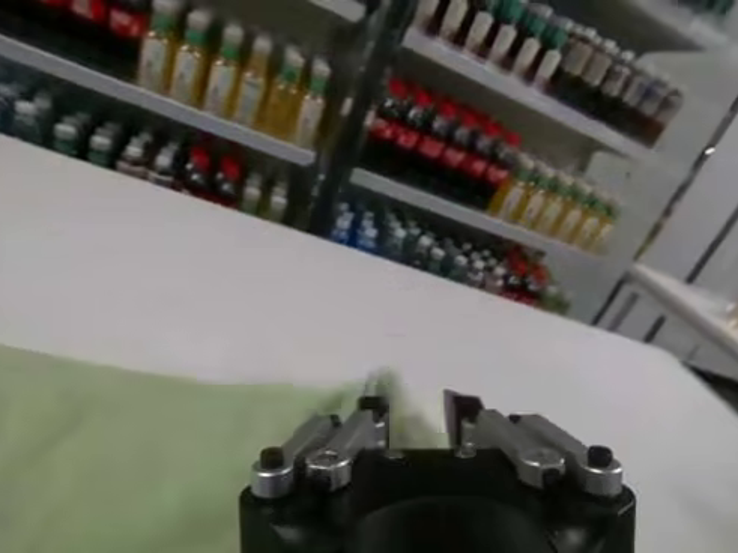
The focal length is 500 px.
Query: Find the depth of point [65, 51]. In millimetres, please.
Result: 1099 millimetres.
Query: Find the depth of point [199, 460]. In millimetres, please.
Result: 272 millimetres.
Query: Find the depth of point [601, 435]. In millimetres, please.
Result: 471 millimetres.
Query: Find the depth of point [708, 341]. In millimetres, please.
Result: 1140 millimetres.
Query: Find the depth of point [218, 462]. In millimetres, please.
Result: 277 millimetres.
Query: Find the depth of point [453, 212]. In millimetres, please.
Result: 1400 millimetres.
